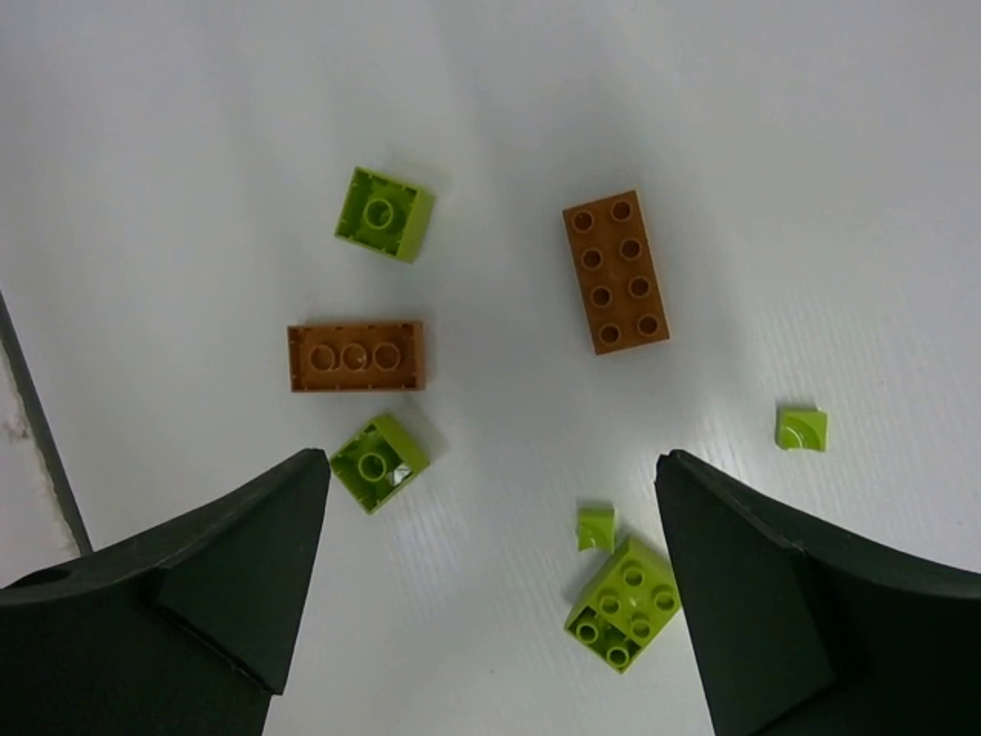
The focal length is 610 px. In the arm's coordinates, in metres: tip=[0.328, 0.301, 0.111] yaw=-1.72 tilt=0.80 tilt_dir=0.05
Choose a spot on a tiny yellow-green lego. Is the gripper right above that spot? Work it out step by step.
Tiny yellow-green lego: at (598, 522)
Going straight down, the gripper lands at: (549, 403)
Error right in the picture ≈ 0.022 m
Error up in the picture ≈ -0.050 m
Picture right, in the arm's axes = (cos(yaw), sin(yaw)) = (cos(-1.72), sin(-1.72)) = (-0.149, -0.989)
Picture up, in the arm's axes = (-sin(yaw), cos(yaw)) = (0.989, -0.149)
Move = error right × picture right + error up × picture up = 0.022 × (-0.149, -0.989) + (-0.050) × (0.989, -0.149) = (-0.053, -0.014) m
Goal = tip + move = (0.328, 0.301) + (-0.053, -0.014) = (0.275, 0.287) m
Distance to move = √((-0.053)² + (-0.014)²) = 0.055 m
Lined up (within 0.02 m)? 0.055 ≥ 0.02, so no
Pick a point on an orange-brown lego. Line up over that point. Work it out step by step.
Orange-brown lego: at (604, 229)
Going straight down, the gripper lands at: (549, 403)
Error right in the picture ≈ 0.024 m
Error up in the picture ≈ 0.074 m
Picture right, in the arm's axes = (cos(yaw), sin(yaw)) = (cos(-1.72), sin(-1.72)) = (-0.149, -0.989)
Picture up, in the arm's axes = (-sin(yaw), cos(yaw)) = (0.989, -0.149)
Move = error right × picture right + error up × picture up = 0.024 × (-0.149, -0.989) + 0.074 × (0.989, -0.149) = (0.070, -0.035) m
Goal = tip + move = (0.328, 0.301) + (0.070, -0.035) = (0.398, 0.266) m
Distance to move = √(0.070² + (-0.035)²) = 0.078 m
Lined up already (within 0.02 m)? 0.078 ≥ 0.02, so no
